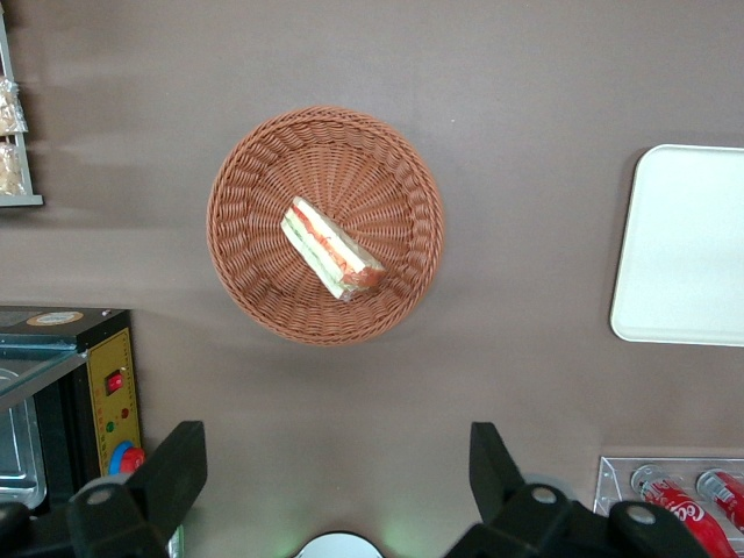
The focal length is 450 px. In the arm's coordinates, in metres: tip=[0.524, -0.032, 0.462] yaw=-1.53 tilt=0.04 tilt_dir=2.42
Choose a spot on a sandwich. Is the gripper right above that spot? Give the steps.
Sandwich: pixel (331, 248)
Going straight down, the gripper lands at: (370, 272)
Gap right in the picture ≈ -0.044 m
Gap up in the picture ≈ 0.025 m
Picture right, in the arm's axes = (cos(yaw), sin(yaw)) = (cos(-1.53), sin(-1.53)) = (0.041, -0.999)
Picture up, in the arm's axes = (-sin(yaw), cos(yaw)) = (0.999, 0.041)
Move = gap right × picture right + gap up × picture up = -0.044 × (0.041, -0.999) + 0.025 × (0.999, 0.041) = (0.023, 0.045) m
New position = tip + move = (0.524, -0.032) + (0.023, 0.045) = (0.547, 0.013) m
Distance to move = √(0.023² + 0.045²) = 0.051 m
Lined up (within 0.02 m)? 0.051 ≥ 0.02, so no
